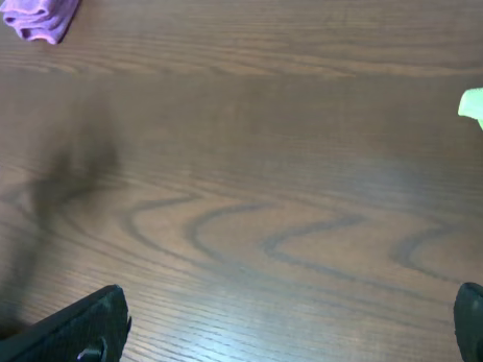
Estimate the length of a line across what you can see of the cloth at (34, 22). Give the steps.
Physical span ≈ 10.4 cm
Opposite edges: (5, 22), (69, 22)
Apparent span = 69 - 5 = 64 px
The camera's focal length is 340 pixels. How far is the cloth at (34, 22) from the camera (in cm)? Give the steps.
Distance = focal length × physical span / apparent span = 340 × 10.4 / 64 = 55.2 cm
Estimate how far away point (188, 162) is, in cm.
43.4
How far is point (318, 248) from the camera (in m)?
0.359
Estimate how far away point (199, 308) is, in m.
0.366
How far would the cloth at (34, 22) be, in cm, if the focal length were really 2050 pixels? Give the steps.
Distance = focal length × physical span / apparent span = 2050 × 10.4 / 64 = 333.1 cm
